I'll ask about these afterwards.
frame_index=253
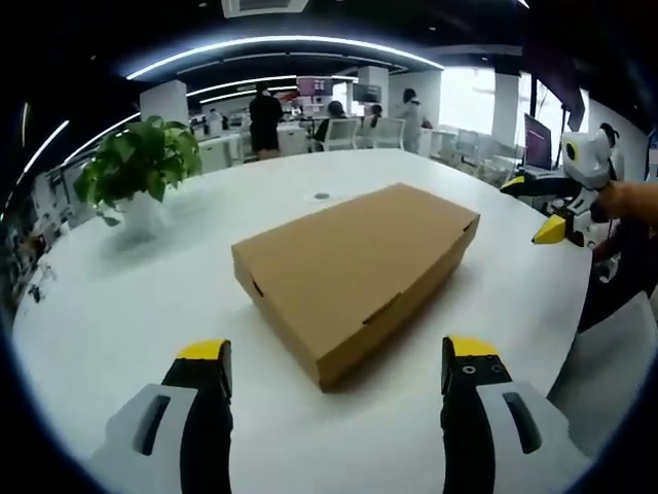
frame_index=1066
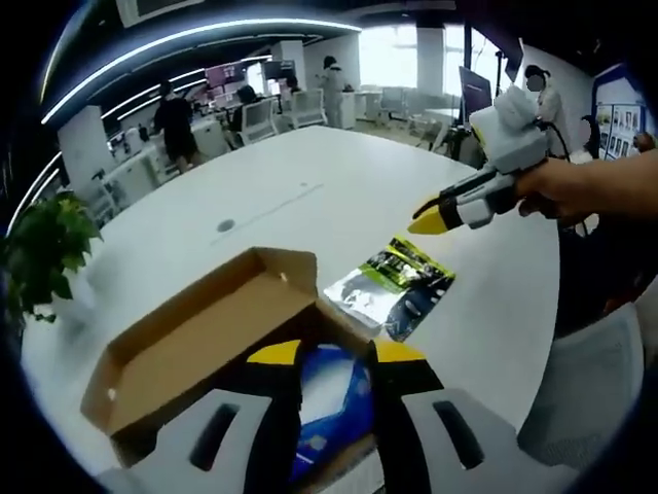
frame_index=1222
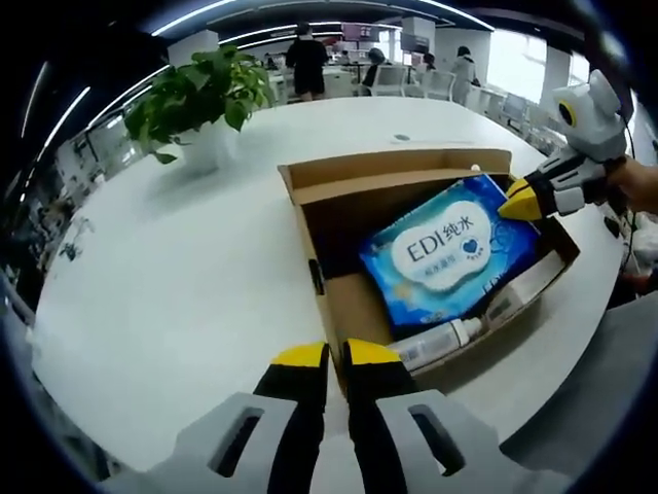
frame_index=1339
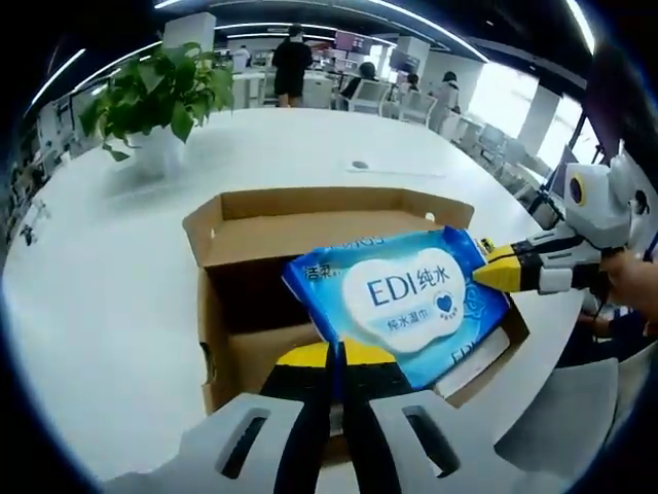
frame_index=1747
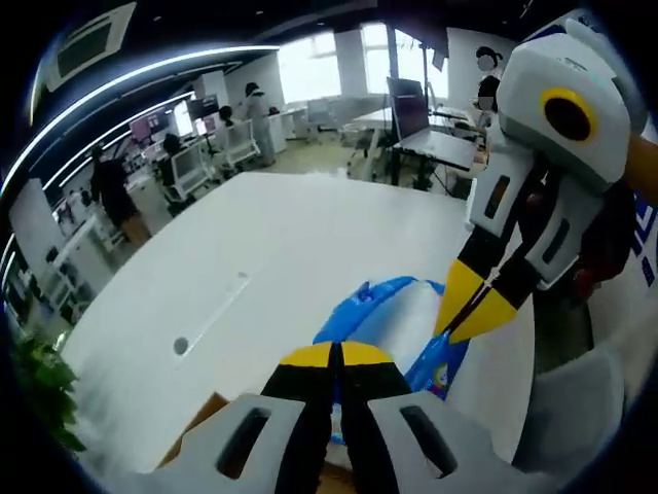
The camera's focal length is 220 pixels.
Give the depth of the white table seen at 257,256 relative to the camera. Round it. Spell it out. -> Forty-nine centimetres
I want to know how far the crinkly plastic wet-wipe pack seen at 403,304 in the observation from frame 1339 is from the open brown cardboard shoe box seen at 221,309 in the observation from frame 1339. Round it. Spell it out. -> Sixteen centimetres
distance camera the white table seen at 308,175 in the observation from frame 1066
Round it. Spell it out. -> Fifty-six centimetres
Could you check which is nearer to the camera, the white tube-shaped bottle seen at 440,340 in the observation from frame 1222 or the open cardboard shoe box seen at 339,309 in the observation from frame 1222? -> The white tube-shaped bottle
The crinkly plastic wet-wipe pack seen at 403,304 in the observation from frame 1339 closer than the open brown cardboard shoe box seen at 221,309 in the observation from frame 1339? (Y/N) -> Y
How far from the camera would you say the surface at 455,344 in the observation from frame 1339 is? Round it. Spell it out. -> Thirteen centimetres
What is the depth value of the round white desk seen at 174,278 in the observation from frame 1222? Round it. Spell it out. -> Twenty-five centimetres
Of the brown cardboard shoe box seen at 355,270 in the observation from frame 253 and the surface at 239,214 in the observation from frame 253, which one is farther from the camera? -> The surface at 239,214 in the observation from frame 253
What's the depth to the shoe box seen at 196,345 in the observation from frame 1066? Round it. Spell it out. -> Eighteen centimetres
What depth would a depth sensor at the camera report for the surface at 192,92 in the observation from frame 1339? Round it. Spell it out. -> Twenty-eight centimetres
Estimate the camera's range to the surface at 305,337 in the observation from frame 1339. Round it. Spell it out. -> Twenty-one centimetres
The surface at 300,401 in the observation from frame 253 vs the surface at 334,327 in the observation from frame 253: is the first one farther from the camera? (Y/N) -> Y
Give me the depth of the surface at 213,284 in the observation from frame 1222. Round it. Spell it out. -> Twenty-four centimetres
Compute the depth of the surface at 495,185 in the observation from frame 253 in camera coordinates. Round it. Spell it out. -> One hundred ninety-five centimetres
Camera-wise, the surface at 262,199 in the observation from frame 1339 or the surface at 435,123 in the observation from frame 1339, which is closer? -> The surface at 262,199 in the observation from frame 1339
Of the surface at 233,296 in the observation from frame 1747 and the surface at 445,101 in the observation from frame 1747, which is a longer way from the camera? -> The surface at 445,101 in the observation from frame 1747
